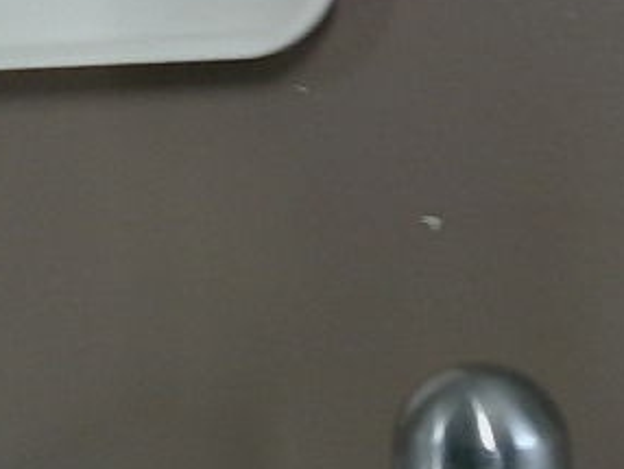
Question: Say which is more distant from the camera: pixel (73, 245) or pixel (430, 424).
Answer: That's pixel (73, 245).

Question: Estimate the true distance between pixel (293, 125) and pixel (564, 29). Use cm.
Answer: About 9.8 cm, straight-line.

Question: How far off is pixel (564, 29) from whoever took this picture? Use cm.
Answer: Around 32.7 cm.

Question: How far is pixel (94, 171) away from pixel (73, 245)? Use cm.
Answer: 2.8 cm or so.

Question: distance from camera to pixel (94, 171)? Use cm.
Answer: It's roughly 37.2 cm from the lens.

